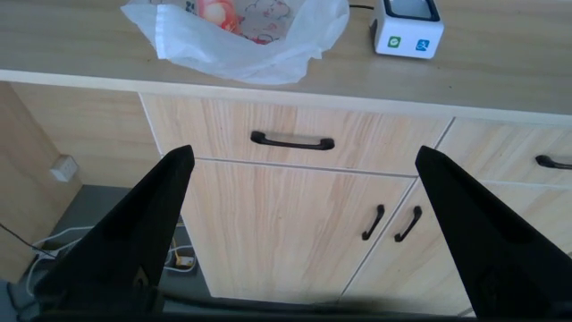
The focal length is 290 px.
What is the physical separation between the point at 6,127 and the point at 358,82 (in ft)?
3.871

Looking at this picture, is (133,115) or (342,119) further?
(133,115)

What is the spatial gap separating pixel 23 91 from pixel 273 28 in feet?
3.232

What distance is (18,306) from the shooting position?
1108 mm

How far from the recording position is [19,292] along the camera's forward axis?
3.740 ft

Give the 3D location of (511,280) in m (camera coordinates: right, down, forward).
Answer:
(0.059, 0.029, 0.077)

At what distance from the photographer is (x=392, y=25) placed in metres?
0.452

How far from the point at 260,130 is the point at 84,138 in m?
1.011

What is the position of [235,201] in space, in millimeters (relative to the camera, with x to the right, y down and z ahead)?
(-107, 69, 604)

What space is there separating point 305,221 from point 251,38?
382 mm

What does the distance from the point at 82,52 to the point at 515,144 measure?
677 millimetres

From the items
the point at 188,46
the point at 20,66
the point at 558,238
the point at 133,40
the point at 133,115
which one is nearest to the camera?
the point at 188,46

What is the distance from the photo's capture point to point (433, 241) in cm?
68.5

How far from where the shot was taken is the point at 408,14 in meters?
0.462

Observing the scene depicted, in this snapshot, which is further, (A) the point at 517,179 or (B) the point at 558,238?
(B) the point at 558,238

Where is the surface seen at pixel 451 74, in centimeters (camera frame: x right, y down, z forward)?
(25.9, -14.8, 46.2)

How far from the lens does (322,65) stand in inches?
17.73

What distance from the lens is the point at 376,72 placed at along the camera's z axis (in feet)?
1.474

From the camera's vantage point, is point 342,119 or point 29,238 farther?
point 29,238

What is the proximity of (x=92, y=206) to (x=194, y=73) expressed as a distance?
121.2cm

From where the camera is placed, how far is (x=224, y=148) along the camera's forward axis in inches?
19.30

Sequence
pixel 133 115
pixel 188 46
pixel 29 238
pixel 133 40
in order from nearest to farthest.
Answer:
pixel 188 46, pixel 133 40, pixel 133 115, pixel 29 238

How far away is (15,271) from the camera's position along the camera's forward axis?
1143 millimetres
